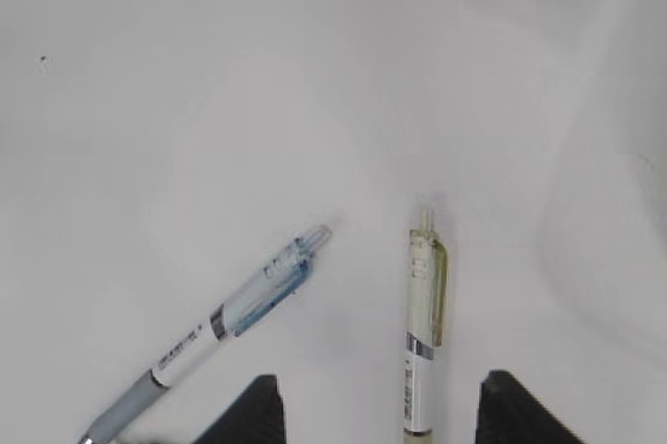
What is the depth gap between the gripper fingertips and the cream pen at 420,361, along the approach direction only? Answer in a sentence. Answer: That'd be 10.5 centimetres.
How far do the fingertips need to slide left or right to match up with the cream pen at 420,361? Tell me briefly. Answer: Close to 1.9 centimetres to the right.
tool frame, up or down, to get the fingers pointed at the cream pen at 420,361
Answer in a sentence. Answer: It's down in the gripper's frame.
